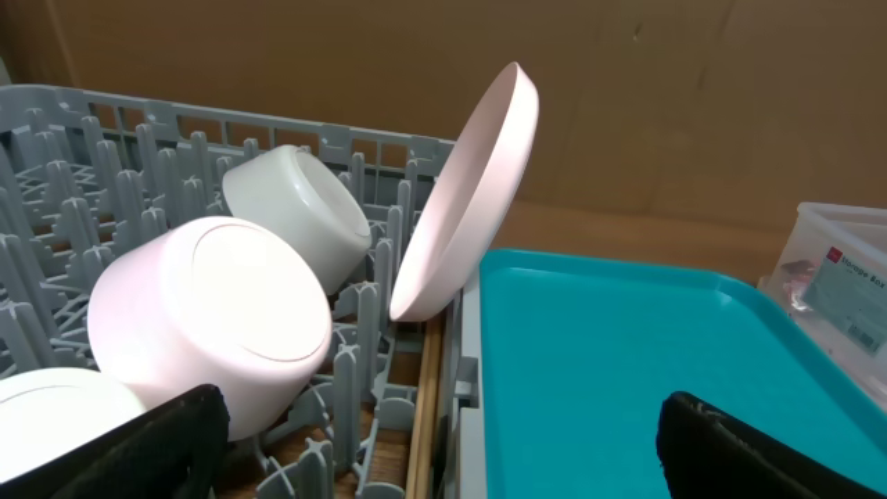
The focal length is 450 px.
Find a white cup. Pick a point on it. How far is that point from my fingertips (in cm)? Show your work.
Where the fingertips would meet: at (440, 410), depth ≈ 9.5 cm
White cup: at (284, 193), depth ≈ 28.7 cm
Ahead = object depth − fingertip depth = 28.7 − 9.5 = 19.2 cm
Right of the fingertips ≈ -10.1 cm
Down from the fingertips ≈ -7.0 cm
Straight-line distance = √(ahead² + right² + down²) = √(19.2² + (-10.1)² + (-7.0)²) = 22.8 cm
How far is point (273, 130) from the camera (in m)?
0.47
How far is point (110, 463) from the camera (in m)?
0.06
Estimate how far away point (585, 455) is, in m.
0.28
